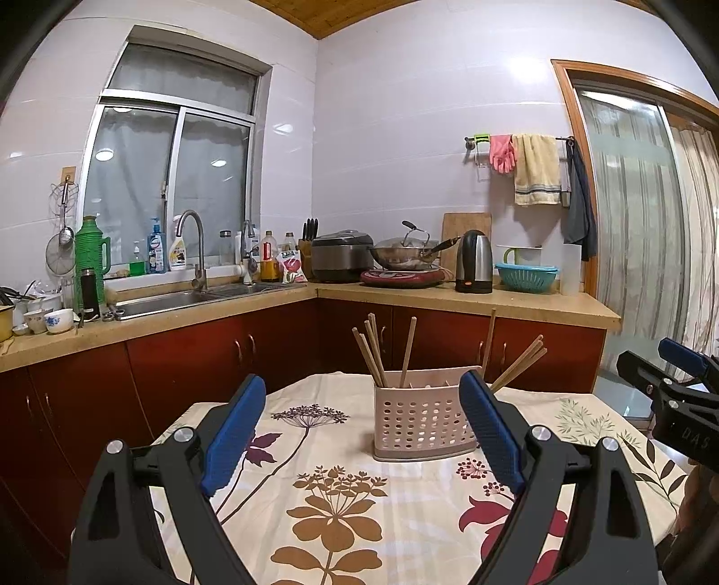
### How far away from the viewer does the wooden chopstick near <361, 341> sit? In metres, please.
Approximately 0.348 meters.

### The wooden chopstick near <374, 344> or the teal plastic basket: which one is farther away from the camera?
The teal plastic basket.

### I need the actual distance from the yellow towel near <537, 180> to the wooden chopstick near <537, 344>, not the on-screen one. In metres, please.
Approximately 1.030 meters.

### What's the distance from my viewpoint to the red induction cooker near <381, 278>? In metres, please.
Approximately 1.104 meters.

